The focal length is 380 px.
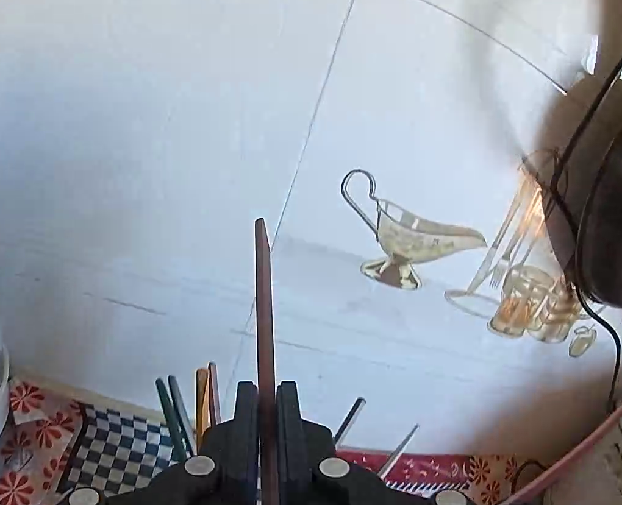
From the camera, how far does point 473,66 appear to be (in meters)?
0.23

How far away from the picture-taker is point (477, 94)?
240 mm

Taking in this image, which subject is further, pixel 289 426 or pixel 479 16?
pixel 479 16

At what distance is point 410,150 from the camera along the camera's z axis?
0.26 metres

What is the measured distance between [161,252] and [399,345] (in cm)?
22.1

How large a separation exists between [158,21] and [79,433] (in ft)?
1.31

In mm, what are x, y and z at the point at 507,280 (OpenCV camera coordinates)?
(181, 20, 311)

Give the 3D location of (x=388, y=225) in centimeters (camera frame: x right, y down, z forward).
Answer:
(5.9, -2.1, 28.0)

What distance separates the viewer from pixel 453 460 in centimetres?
41.5

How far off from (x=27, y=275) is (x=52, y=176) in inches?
4.00

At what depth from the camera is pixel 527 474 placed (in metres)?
0.43

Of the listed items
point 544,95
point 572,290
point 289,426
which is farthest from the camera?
point 572,290

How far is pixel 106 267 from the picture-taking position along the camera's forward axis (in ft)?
0.89

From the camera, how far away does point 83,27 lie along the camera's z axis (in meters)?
0.19

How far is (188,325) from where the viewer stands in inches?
11.86

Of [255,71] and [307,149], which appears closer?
[255,71]

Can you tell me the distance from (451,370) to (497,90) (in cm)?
26.5

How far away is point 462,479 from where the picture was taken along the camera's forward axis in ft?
1.34

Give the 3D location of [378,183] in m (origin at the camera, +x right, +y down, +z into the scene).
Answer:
(0.049, -0.050, 0.265)

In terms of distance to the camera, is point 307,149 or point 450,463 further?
point 450,463

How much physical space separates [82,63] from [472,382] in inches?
18.10

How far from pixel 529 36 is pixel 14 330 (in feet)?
1.75

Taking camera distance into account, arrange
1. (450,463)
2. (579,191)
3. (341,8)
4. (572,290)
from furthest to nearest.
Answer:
(450,463), (572,290), (579,191), (341,8)
